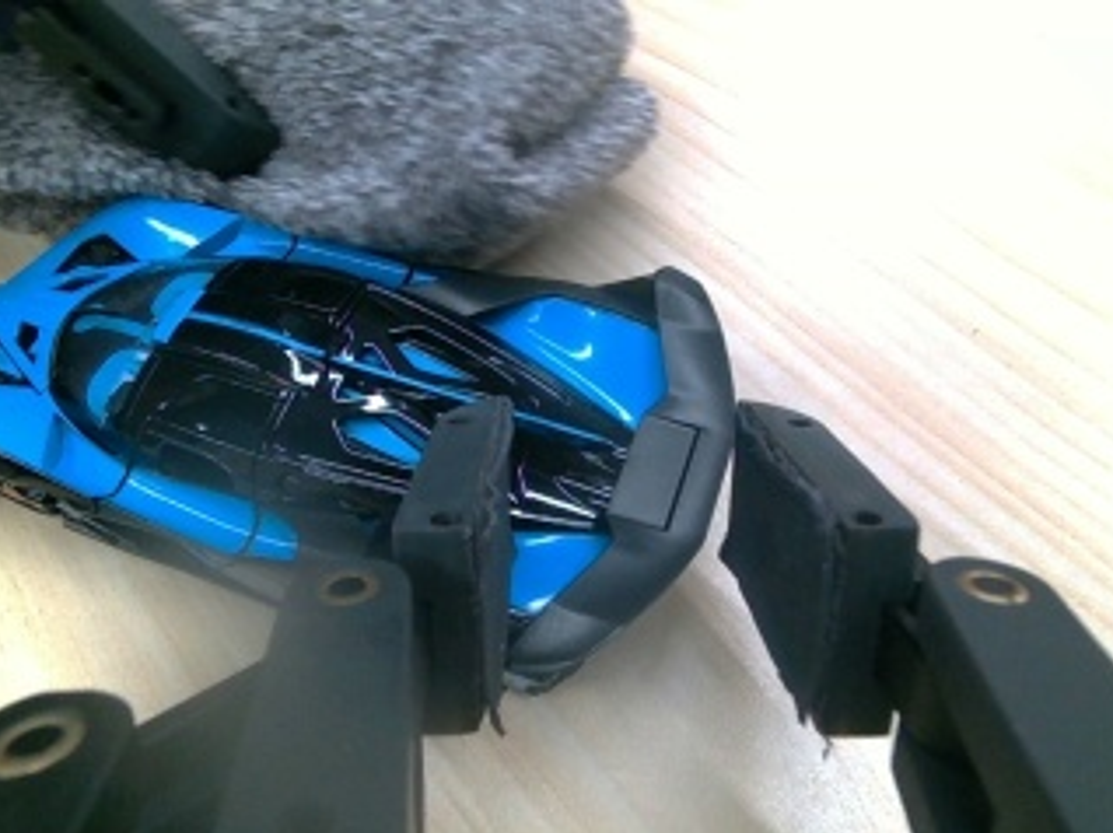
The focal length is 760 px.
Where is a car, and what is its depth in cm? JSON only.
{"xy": [194, 386], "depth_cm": 10.2}
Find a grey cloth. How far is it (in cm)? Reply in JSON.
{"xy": [460, 113], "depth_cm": 13.8}
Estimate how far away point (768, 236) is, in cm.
17.5
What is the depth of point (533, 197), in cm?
13.9
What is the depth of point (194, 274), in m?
0.118
